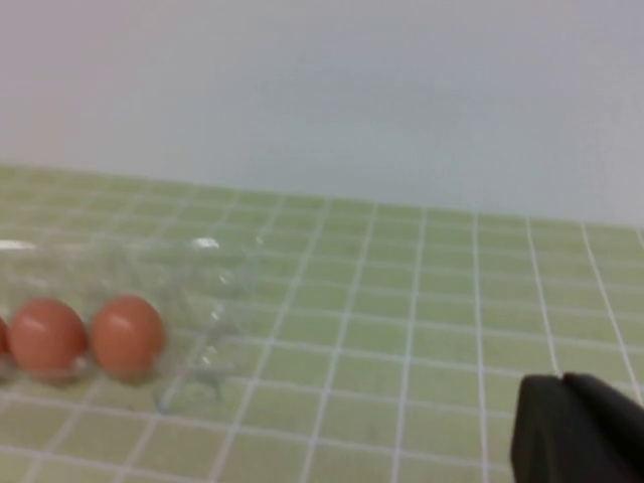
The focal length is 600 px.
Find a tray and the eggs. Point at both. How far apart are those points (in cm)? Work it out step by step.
Tray: pixel (216, 302), depth ≈ 45.2 cm
Eggs: pixel (46, 336), depth ≈ 36.0 cm
Gap across the image ≈ 8.6 cm
Depth gap = 45.2 - 36.0 = 9.2 cm
Distance = sqrt(gap across the image^2 + depth gap^2) = sqrt(8.6^2 + 9.2^2) = 12.6 cm
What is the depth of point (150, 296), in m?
0.458
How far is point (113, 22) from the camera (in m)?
0.538
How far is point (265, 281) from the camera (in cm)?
47.5
